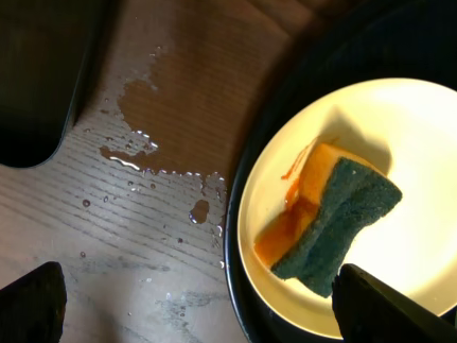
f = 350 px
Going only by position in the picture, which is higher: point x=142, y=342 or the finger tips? the finger tips
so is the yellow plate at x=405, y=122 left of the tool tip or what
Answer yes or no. no
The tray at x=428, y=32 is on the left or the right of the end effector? right
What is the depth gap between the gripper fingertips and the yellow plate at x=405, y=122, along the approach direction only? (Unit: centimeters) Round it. around 14 centimeters
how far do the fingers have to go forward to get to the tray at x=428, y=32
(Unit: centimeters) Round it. around 15 centimeters
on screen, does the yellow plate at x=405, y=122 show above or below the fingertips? above
